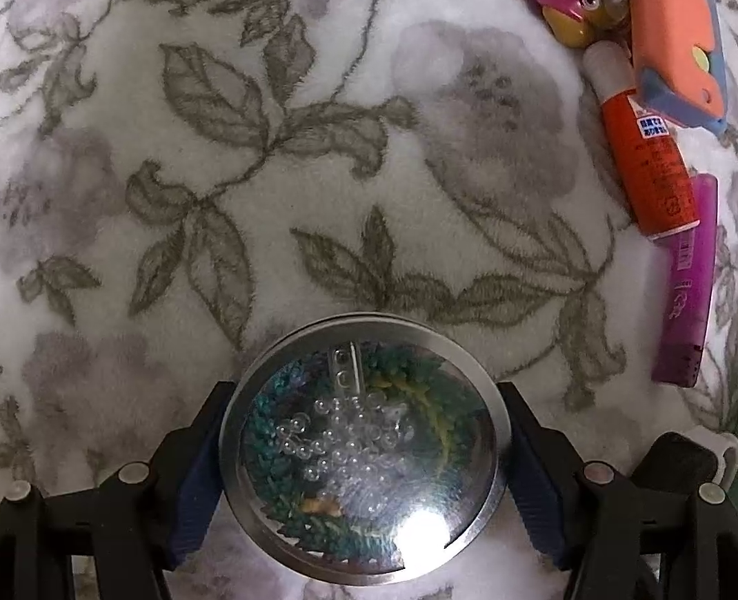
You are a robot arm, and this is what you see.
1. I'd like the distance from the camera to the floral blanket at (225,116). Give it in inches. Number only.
4.8
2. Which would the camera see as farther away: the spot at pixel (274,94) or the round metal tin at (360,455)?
spot at pixel (274,94)
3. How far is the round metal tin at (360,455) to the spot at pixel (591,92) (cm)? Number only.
14.8
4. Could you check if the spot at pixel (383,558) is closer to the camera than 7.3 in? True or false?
true
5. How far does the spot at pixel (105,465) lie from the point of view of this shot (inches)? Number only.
4.5
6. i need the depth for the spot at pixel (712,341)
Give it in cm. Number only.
13.2
